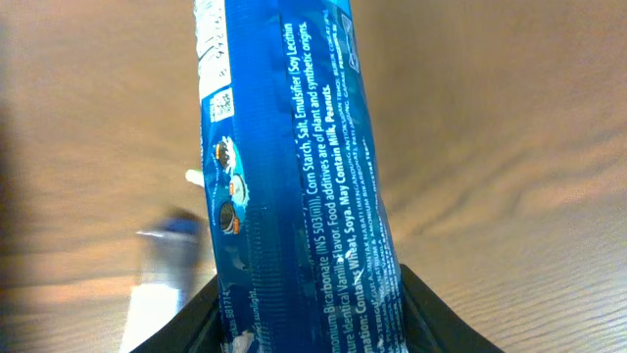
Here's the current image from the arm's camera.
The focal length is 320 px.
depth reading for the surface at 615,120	24 cm
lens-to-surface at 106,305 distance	24 cm
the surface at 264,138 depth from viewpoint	7 cm
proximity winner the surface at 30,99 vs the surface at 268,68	the surface at 268,68
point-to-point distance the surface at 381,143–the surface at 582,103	15 cm
